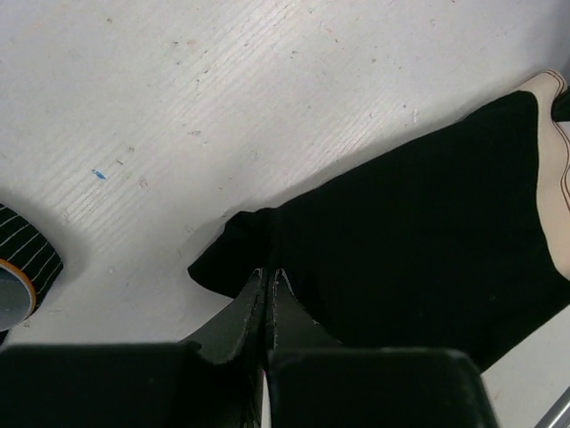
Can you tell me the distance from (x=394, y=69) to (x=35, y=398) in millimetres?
200

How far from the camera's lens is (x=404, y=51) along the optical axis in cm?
18.7

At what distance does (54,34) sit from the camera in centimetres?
14.3

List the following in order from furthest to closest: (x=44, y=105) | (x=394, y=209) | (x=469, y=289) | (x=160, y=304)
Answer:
(x=469, y=289) > (x=394, y=209) > (x=160, y=304) > (x=44, y=105)

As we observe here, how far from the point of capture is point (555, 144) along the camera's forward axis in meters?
0.219

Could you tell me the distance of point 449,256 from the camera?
21.3cm

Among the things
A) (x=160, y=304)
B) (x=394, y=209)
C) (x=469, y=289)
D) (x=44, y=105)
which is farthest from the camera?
(x=469, y=289)

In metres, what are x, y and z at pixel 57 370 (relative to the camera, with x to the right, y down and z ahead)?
(-0.022, 0.014, 0.032)

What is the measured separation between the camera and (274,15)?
16.6 cm

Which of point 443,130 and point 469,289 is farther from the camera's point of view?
point 469,289

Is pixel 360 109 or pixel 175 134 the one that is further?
pixel 360 109

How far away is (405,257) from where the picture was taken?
0.204m

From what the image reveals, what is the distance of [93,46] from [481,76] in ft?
0.674

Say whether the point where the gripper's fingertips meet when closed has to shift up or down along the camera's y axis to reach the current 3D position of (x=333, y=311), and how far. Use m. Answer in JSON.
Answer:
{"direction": "down", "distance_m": 0.030}

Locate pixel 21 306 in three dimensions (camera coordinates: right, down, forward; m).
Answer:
(-0.102, 0.034, 0.131)

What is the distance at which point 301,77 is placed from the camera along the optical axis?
0.174 metres

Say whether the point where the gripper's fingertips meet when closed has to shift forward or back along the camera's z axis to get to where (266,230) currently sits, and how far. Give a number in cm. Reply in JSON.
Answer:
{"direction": "forward", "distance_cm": 2.8}

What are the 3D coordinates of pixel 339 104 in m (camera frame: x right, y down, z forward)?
(0.026, -0.059, 0.182)

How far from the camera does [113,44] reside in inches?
5.89

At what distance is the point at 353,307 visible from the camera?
20.1 cm

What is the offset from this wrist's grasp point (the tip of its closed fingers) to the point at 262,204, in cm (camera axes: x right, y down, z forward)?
(-0.7, -3.1, 3.1)

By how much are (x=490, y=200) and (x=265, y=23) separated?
0.166 meters

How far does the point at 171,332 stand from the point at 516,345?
231 mm

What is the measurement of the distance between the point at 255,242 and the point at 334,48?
10.7 cm

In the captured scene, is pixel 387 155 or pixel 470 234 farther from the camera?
pixel 470 234

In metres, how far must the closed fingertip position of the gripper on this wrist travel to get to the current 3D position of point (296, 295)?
0.047

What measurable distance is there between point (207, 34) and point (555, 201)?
0.780 ft
